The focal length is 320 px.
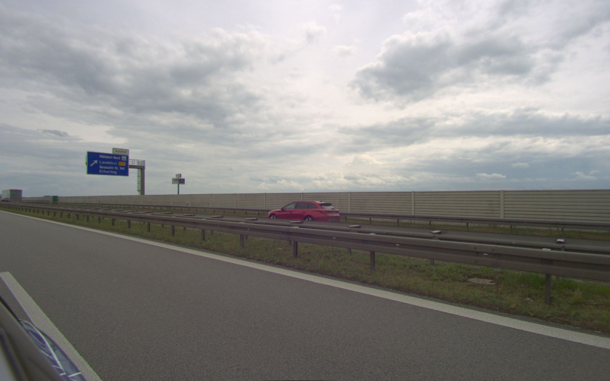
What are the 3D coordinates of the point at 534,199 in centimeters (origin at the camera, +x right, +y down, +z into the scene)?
(1202, 51, 1627)

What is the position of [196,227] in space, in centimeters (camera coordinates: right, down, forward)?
(-313, 111, 955)

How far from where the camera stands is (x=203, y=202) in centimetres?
3893

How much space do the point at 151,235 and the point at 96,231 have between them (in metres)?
3.77

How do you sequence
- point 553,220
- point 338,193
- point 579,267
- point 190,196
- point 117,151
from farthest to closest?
point 117,151 > point 190,196 > point 338,193 > point 553,220 > point 579,267

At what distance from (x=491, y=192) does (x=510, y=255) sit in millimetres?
15476

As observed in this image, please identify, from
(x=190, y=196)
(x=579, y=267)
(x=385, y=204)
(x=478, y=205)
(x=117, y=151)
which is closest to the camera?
(x=579, y=267)

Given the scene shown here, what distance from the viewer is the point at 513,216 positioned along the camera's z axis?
16.9 meters

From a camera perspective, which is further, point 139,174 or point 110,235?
point 139,174

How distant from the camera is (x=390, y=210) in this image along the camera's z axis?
21.5 m

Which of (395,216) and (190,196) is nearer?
(395,216)

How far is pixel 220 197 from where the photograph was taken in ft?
119

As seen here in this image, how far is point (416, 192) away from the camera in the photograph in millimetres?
20528

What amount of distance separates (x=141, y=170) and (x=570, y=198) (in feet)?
188

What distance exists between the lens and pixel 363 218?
1457 centimetres

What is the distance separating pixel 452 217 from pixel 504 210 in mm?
2812

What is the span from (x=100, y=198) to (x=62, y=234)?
203 ft

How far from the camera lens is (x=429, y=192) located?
19939mm

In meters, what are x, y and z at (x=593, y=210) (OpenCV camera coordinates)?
(13.66, 0.95, 14.79)

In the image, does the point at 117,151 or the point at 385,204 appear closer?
the point at 385,204

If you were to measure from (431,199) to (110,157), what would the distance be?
50.7 metres

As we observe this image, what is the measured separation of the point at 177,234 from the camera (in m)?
11.9

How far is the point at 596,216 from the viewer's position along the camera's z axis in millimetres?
14681
